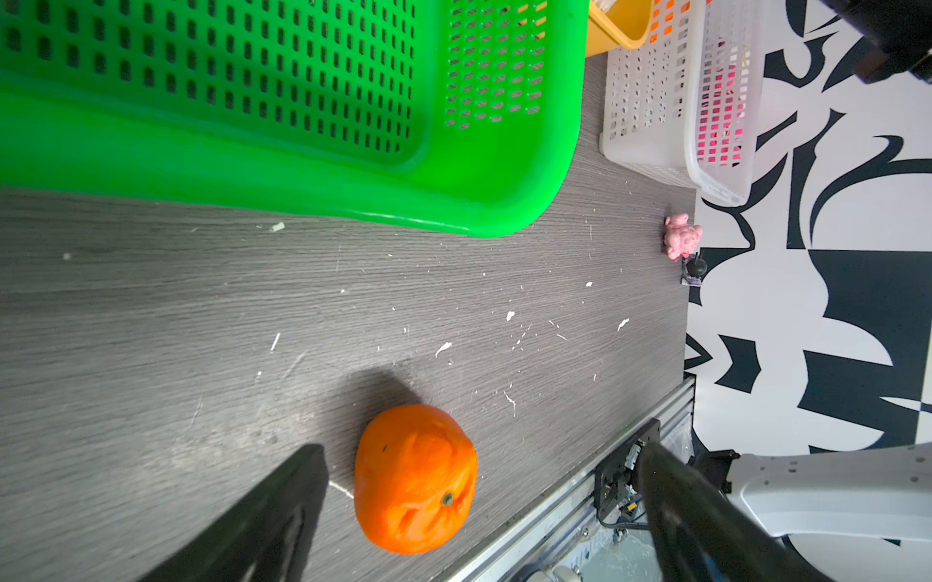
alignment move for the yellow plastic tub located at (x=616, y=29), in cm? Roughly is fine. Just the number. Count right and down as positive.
11, -14
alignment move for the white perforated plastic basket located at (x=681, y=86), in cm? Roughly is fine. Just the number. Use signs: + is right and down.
18, -10
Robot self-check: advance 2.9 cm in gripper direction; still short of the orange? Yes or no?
yes
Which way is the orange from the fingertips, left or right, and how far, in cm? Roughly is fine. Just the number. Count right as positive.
-3
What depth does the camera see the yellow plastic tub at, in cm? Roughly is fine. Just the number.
26
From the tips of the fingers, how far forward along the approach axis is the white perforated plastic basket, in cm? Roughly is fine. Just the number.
25
